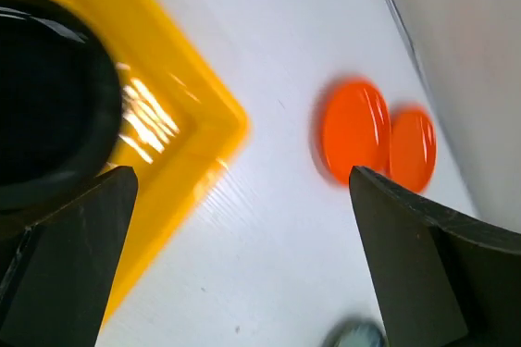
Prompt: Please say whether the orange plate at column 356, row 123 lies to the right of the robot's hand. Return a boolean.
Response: true

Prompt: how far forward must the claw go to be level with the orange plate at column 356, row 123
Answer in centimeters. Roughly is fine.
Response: about 23 centimetres

